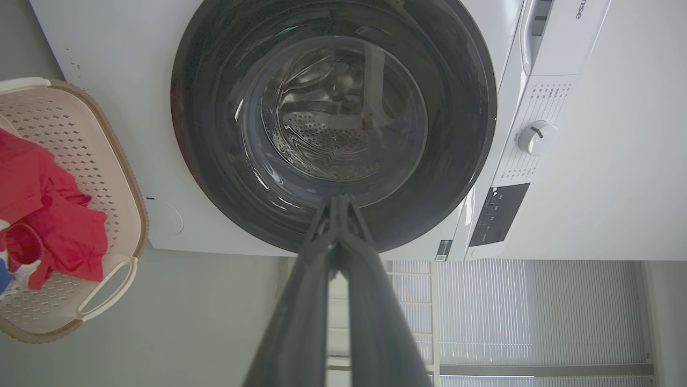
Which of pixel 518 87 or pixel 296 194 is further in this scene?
pixel 296 194

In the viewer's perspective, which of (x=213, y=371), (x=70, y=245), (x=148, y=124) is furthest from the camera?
(x=213, y=371)

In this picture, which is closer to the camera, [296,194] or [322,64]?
[322,64]

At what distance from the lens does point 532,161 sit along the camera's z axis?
0.485 meters

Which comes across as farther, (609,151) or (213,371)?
(213,371)

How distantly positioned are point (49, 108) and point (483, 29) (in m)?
0.624

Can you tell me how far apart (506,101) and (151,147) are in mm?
624

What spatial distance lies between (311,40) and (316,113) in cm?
12.5

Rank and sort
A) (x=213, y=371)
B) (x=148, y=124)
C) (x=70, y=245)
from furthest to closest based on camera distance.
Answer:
(x=213, y=371)
(x=148, y=124)
(x=70, y=245)

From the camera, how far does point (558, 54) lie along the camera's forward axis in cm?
38.4

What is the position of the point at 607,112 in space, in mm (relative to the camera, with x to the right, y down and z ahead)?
(475, -133, 442)

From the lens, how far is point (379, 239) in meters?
0.518

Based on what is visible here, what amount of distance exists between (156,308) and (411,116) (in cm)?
79.9

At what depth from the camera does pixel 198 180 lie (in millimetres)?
462

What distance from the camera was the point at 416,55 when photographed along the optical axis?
0.379 metres

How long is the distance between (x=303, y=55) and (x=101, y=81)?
33.9 centimetres

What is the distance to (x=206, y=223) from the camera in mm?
578

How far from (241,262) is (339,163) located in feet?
3.000

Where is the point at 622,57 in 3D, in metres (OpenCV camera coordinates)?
(0.457, -0.209, 0.393)

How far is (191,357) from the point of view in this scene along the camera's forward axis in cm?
83.9

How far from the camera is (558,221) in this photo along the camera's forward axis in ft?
1.907

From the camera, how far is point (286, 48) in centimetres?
39.4

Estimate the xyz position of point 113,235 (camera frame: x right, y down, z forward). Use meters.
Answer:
(-0.402, 0.086, 0.452)
